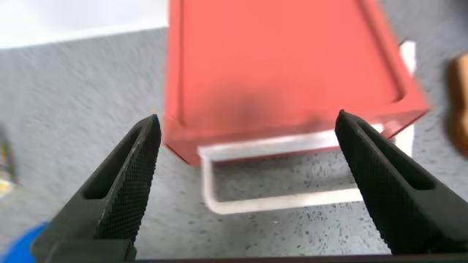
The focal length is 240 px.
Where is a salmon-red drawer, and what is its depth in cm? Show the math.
Pixel: (285, 73)
Opposite edges: (166, 82), (416, 82)
Apparent span = 416 - 166 = 250 px
Real span ≈ 19.9 cm
Distance from the camera = focal length * real span / apparent span = 240 * 19.9 / 250 = 19.1 cm
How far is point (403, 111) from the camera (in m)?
0.168
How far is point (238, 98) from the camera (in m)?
0.196
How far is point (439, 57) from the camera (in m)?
0.268
